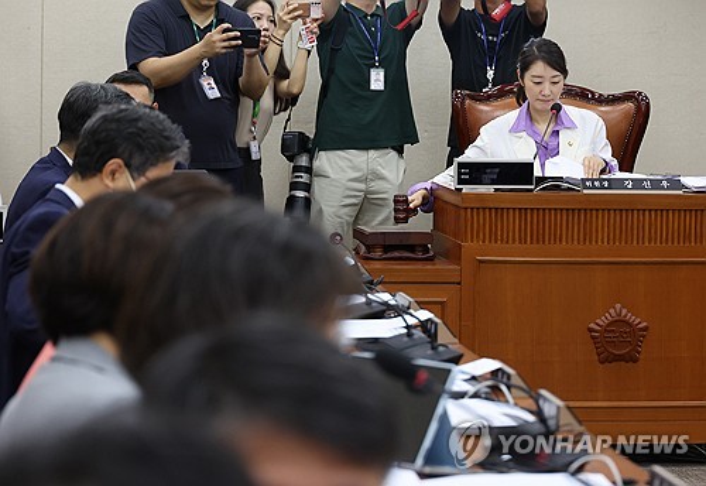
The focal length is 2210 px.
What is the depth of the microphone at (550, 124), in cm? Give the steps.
Edge pixels: (556, 102), (536, 158)
Physical size parallel to the image plane ≈ 21.4 cm
Apparent size = sqrt((556 - 536)^2 + (158 - 102)^2) = 59 px
Depth = focal length * physical size / apparent size = 2210 * 21.4 / 59 = 801.6 cm
